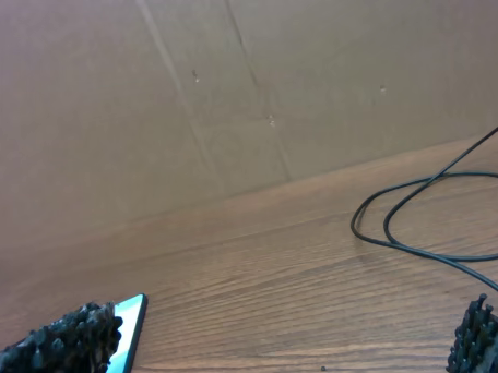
fingers to the phone located at (131,309) forward along the gripper's pointing direction:
27.4cm
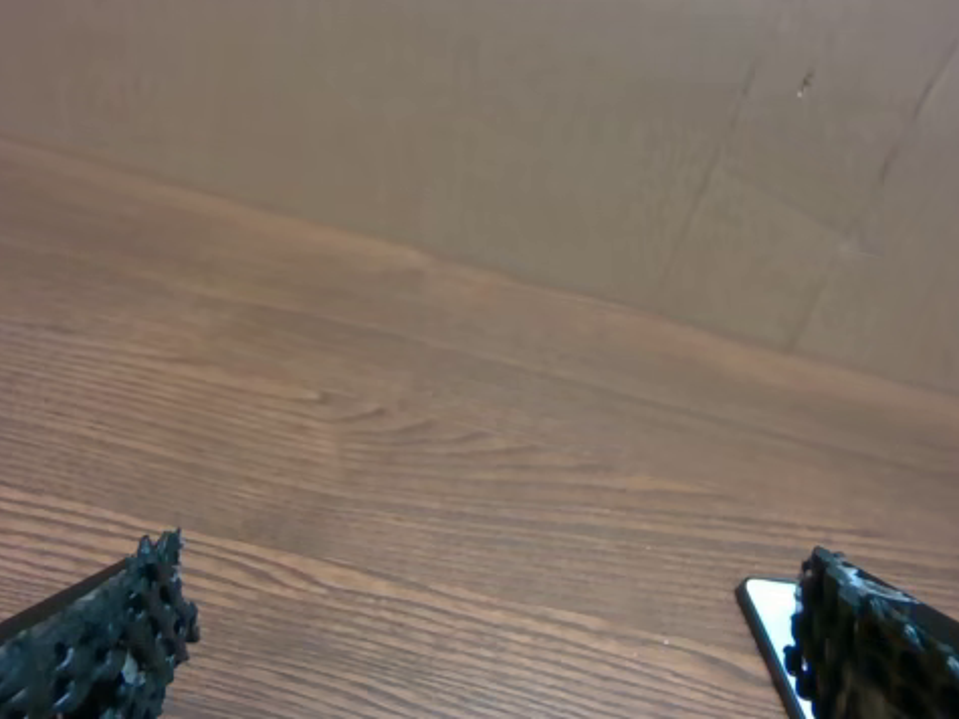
fingers to the phone located at (768,596) forward along the gripper's pointing direction:
17.9cm
